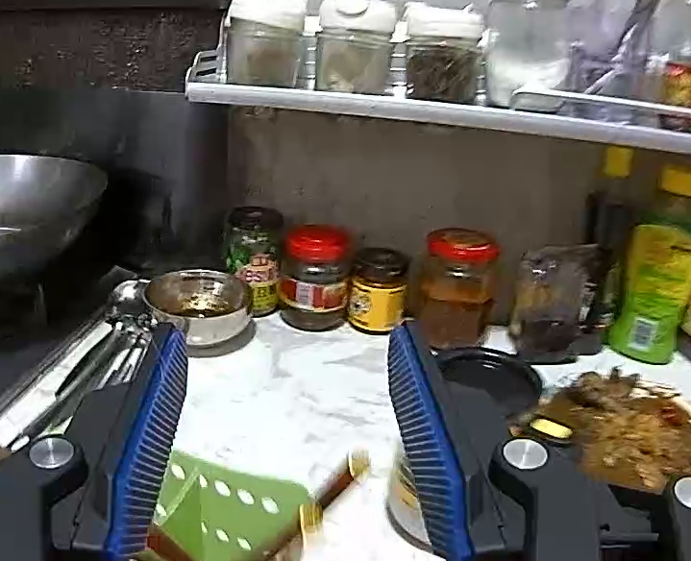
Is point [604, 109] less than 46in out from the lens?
yes
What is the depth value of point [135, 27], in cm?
Around 65.4cm.
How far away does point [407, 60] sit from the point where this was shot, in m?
I'd say 0.563m.
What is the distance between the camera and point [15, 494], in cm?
Roughly 7.0cm from the viewpoint.
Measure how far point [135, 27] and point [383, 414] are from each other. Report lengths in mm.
About 540mm.
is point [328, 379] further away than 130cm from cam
no
